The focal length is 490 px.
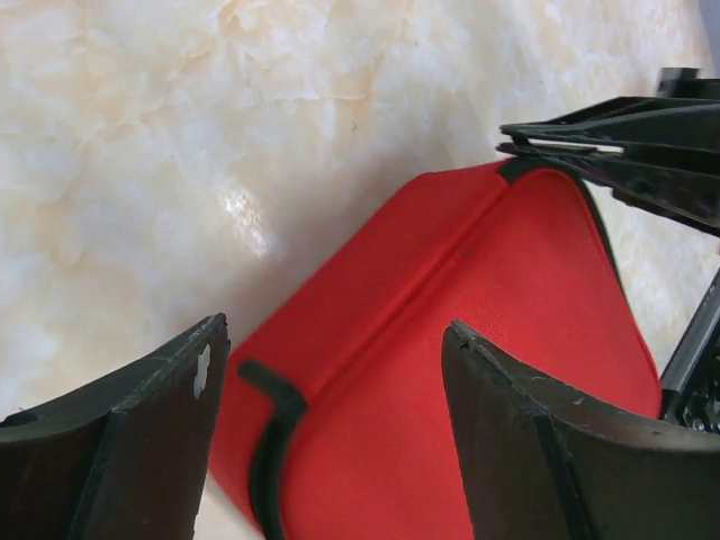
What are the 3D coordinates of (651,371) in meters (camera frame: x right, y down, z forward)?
(0.200, 0.070, 0.344)

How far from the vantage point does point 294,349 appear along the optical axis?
0.701 ft

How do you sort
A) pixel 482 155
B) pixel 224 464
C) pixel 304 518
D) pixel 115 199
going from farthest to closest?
pixel 482 155 > pixel 115 199 > pixel 224 464 > pixel 304 518

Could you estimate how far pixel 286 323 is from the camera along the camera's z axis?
235mm

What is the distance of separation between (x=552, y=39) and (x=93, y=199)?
0.409m

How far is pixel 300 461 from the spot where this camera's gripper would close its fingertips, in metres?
0.066

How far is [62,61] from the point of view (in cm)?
21.6

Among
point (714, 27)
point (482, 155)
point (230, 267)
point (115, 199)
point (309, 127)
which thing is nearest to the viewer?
point (115, 199)

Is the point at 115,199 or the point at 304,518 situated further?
the point at 115,199

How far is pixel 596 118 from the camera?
0.287m

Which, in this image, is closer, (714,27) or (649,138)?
(649,138)

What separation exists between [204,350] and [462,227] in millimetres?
156

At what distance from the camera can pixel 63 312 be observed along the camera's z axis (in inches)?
8.62

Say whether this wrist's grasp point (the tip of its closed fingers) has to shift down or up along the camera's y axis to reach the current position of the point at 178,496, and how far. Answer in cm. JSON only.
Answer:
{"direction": "down", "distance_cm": 3.0}

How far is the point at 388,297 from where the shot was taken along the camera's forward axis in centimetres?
21.4

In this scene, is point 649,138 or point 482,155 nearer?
point 649,138

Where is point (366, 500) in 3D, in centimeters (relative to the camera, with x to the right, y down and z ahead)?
(0.2, 9.4, 19.8)

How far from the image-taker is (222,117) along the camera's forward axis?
0.263m

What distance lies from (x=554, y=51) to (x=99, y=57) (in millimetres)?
382

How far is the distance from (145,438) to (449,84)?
13.61 inches

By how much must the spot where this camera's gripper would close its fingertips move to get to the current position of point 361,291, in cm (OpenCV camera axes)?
(1.0, -0.9, 7.8)

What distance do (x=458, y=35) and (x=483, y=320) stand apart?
243mm

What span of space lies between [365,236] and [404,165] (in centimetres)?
9.2

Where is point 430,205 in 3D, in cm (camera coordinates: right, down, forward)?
(3.8, -3.5, 26.6)

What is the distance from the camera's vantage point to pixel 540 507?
8.0 centimetres

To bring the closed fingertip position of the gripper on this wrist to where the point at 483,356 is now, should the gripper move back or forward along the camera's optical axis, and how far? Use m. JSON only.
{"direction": "back", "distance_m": 0.037}

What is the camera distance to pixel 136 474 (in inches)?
3.16
